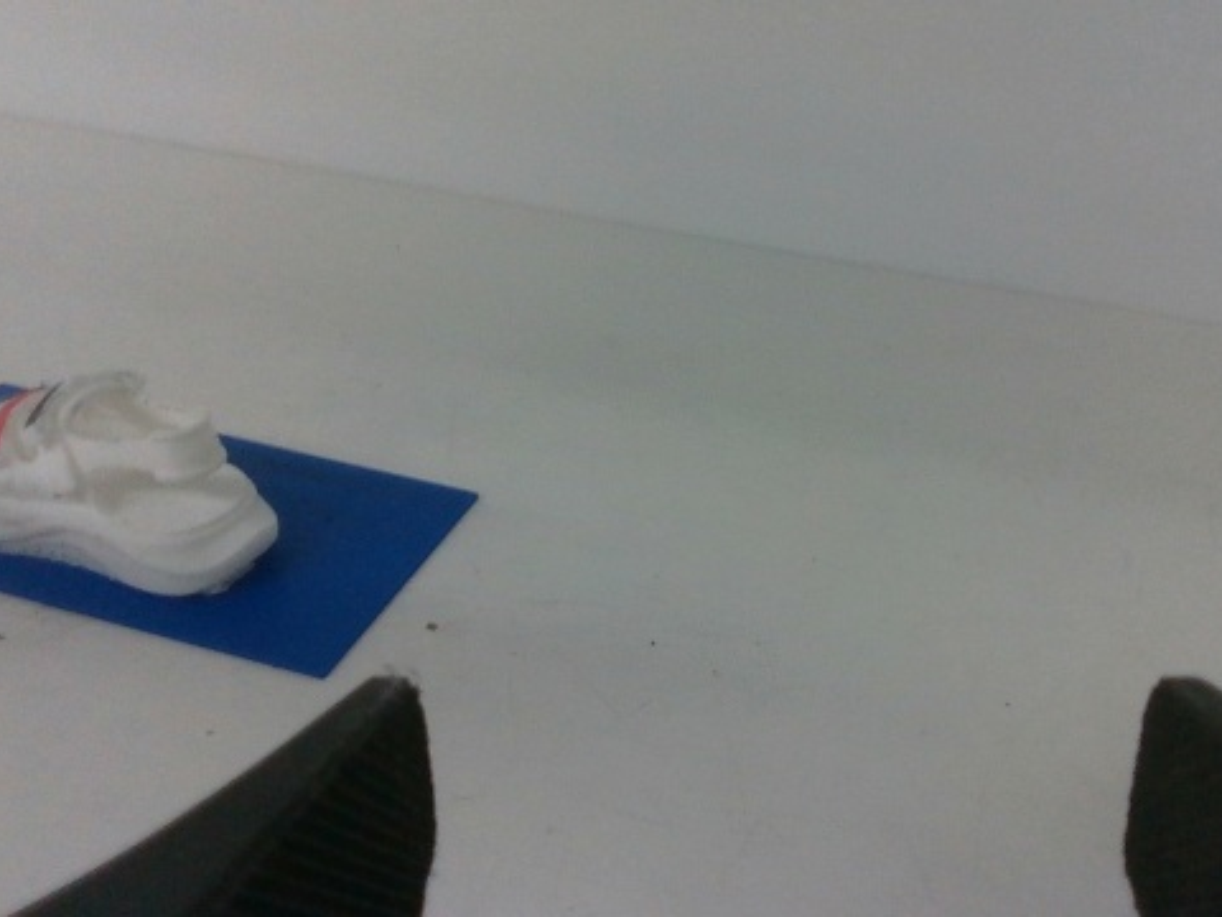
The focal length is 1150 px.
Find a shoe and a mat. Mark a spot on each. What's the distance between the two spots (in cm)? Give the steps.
Shoe: at (82, 485), depth ≈ 34.0 cm
Mat: at (355, 551), depth ≈ 37.7 cm
Offset across the image ≈ 7.2 cm
Depth offset = 37.7 − 34.0 = 3.7 cm
Distance = √(offset across the image² + depth offset²) = √(7.2² + 3.7²) = 8.1 cm
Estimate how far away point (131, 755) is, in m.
0.299
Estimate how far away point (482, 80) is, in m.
0.619
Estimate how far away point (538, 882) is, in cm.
27.7
